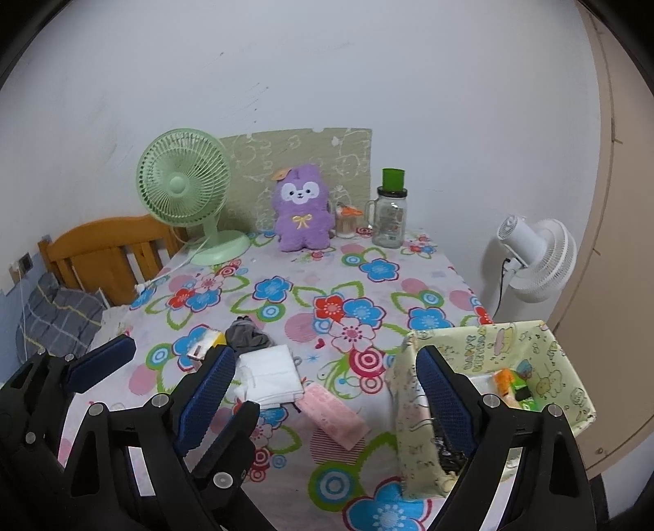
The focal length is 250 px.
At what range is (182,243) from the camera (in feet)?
2.25

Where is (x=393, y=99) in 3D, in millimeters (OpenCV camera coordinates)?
(179, -475, 521)

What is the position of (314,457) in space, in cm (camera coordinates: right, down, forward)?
(-1.1, 18.7, 21.7)

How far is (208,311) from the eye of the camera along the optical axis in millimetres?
422

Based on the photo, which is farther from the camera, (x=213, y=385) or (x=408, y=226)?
(x=408, y=226)

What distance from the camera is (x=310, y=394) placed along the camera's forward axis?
0.28 meters

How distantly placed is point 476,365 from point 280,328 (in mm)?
287

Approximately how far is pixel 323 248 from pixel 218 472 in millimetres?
557

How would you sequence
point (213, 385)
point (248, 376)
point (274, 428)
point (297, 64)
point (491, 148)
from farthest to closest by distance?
point (491, 148) → point (297, 64) → point (248, 376) → point (274, 428) → point (213, 385)

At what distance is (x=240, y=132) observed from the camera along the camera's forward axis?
0.56 m

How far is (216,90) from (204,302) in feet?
1.81

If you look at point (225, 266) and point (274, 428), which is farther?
point (225, 266)

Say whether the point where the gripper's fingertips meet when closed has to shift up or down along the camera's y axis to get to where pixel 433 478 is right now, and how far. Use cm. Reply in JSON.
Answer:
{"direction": "down", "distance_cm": 9.5}

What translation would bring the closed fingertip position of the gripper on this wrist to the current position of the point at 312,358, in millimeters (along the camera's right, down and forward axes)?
(-19, 71, 206)

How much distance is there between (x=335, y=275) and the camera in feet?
1.66

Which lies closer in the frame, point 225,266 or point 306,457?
point 306,457

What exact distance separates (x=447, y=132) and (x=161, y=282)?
84.6 centimetres

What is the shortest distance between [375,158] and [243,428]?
0.68 meters

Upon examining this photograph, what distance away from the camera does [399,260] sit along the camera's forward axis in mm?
549

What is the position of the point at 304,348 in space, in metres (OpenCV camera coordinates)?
(-0.030, 0.097, 0.350)

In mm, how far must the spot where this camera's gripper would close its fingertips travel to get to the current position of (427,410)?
106

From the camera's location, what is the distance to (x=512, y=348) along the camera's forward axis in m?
0.24

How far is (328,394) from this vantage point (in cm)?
27.7

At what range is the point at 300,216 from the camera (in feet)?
1.86

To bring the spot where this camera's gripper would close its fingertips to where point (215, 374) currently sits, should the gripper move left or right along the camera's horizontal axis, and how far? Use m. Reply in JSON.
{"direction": "left", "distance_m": 0.046}

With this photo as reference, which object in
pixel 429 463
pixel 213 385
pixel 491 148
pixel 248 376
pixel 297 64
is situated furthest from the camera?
pixel 491 148

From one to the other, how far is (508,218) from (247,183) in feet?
2.55
